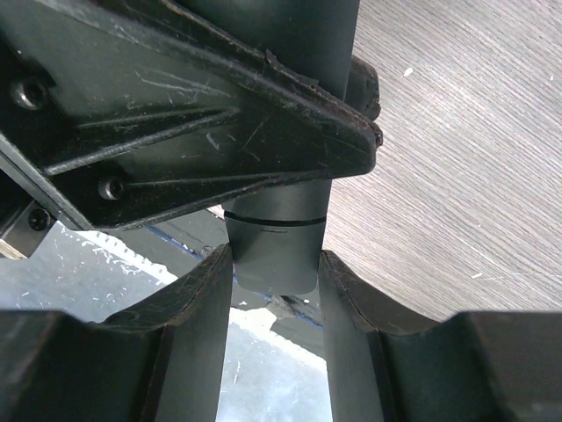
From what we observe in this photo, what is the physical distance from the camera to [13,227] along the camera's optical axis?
0.085m

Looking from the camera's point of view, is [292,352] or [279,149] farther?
[292,352]

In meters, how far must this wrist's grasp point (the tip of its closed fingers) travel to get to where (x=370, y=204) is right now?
0.149

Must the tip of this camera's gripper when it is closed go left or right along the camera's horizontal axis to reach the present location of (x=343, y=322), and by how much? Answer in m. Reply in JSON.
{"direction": "right", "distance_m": 0.017}

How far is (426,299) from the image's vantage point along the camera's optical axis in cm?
32.3

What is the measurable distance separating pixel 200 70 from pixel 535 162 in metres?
0.247

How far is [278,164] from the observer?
0.090m

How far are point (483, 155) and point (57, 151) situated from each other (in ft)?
0.812

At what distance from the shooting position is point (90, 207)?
0.092 meters

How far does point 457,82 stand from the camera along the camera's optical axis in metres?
0.213

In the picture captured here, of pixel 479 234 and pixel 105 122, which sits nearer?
pixel 105 122

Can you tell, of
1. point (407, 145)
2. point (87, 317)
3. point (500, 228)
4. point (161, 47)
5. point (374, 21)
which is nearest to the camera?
point (161, 47)

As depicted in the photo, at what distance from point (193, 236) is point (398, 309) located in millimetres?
286

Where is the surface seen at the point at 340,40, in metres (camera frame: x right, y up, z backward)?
(0.013, 0.037, -0.074)

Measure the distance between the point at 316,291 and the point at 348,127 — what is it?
11.33 inches

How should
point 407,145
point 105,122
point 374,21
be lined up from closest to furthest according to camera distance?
point 105,122 < point 374,21 < point 407,145

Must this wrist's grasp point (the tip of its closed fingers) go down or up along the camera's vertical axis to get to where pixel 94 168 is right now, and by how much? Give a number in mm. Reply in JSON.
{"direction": "up", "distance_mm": 29}

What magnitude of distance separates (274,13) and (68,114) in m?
0.056

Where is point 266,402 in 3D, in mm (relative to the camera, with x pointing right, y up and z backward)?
(-23, -279, -499)

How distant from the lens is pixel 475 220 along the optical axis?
0.869 feet

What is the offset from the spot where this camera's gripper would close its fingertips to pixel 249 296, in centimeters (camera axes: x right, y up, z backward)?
(-3.2, -7.4, -22.0)

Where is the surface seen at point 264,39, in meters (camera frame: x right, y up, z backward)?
(-0.004, 0.037, -0.074)

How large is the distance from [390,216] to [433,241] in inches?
1.70

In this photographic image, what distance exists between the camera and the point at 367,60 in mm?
217

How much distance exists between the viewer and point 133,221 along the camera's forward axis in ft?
0.318

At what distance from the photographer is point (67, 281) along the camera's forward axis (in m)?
0.432

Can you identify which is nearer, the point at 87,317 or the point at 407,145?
the point at 407,145
